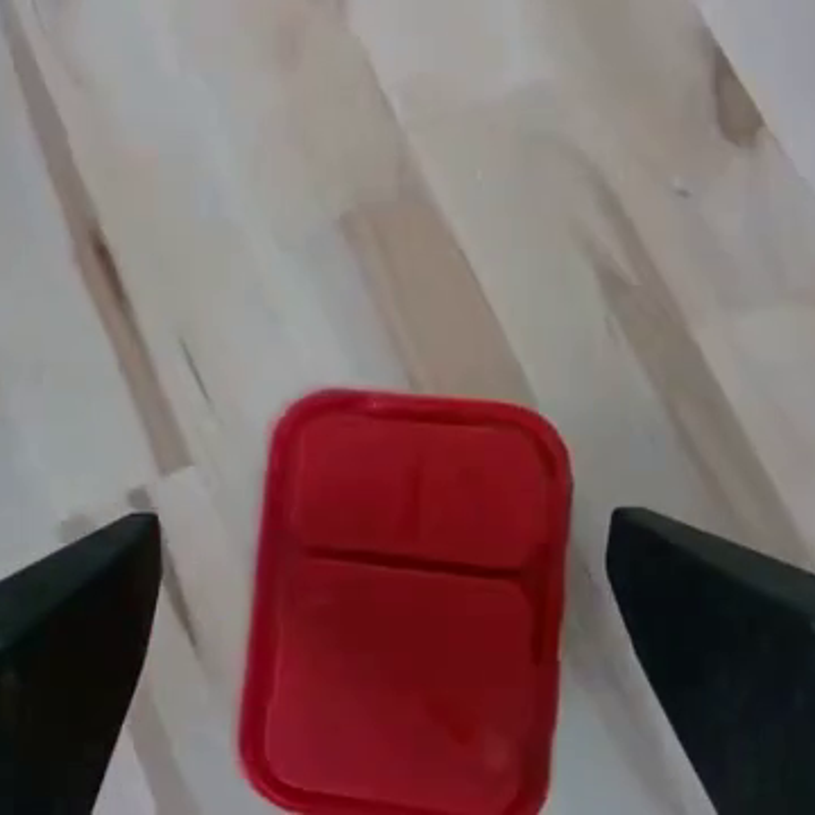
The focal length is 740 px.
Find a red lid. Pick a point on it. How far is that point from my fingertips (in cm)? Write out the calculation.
Where the fingertips would meet: pixel (376, 541), depth ≈ 11.0 cm
Red lid: pixel (401, 693), depth ≈ 11.0 cm
Ahead = object depth - fingertip depth = 11.0 - 11.0 = 0.0 cm
Right of the fingertips ≈ 0.4 cm
Down from the fingertips ≈ 2.3 cm
Straight-line distance = √(ahead² + right² + down²) = √(0.0² + 0.4² + 2.3²) = 2.3 cm
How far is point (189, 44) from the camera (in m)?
0.218
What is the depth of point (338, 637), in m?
0.112
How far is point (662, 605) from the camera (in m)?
0.091
